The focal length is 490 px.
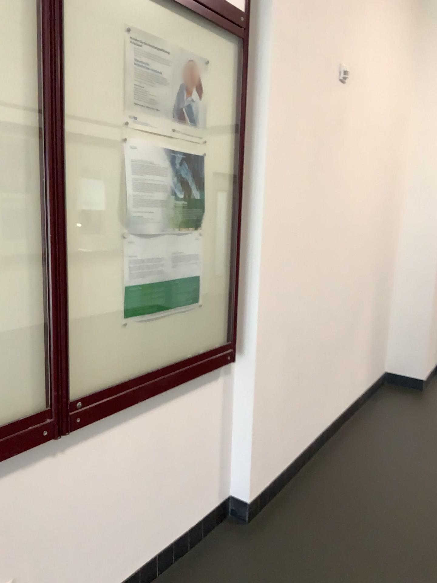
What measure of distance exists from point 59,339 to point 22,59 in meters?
0.73

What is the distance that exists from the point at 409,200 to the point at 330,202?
157 cm

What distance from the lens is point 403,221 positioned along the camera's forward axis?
4.03 m

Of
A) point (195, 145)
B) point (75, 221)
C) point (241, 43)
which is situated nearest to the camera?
point (75, 221)

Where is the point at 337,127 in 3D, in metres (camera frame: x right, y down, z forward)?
(0.65, -0.90, 2.72)

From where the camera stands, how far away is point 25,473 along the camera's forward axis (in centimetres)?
140

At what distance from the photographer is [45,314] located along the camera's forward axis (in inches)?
53.1

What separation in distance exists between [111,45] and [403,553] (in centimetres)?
229

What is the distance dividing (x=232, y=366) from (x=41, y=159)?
1.29 m

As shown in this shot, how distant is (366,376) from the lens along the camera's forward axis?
12.6 ft

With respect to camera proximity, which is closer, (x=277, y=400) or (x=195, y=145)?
(x=195, y=145)

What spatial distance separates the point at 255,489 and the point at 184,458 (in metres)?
0.55

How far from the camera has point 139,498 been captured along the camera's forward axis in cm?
184

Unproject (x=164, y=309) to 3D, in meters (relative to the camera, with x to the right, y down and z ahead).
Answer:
(-0.20, 0.07, 1.78)

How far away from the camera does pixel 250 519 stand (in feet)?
7.64

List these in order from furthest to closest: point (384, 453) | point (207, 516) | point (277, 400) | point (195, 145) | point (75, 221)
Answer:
point (384, 453)
point (277, 400)
point (207, 516)
point (195, 145)
point (75, 221)

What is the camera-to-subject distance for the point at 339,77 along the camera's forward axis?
8.68ft

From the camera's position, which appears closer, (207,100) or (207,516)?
(207,100)

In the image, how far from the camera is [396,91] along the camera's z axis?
11.8ft

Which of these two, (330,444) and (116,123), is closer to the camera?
(116,123)

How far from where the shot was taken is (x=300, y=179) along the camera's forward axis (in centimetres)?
240

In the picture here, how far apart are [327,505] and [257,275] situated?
125cm

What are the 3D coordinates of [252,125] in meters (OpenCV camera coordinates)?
(0.14, -0.68, 2.04)
